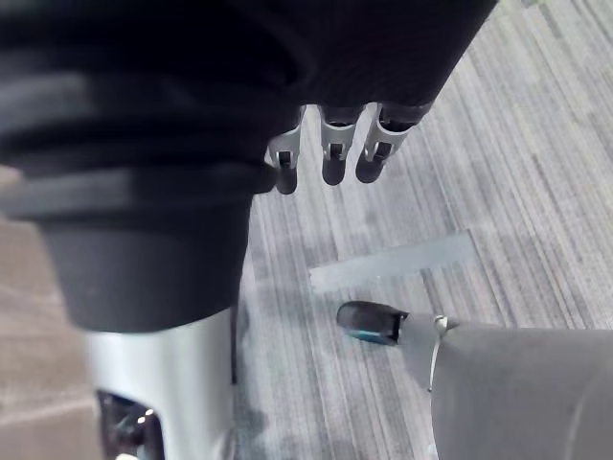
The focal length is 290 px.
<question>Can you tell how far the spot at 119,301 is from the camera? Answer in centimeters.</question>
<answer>4.1</answer>
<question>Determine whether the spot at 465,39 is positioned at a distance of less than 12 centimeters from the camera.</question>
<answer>yes</answer>
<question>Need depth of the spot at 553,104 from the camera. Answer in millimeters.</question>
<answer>538</answer>
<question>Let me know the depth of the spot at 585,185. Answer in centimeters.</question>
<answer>49.4</answer>
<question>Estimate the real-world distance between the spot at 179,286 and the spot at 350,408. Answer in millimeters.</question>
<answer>547</answer>
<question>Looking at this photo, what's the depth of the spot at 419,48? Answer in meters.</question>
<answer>0.064</answer>
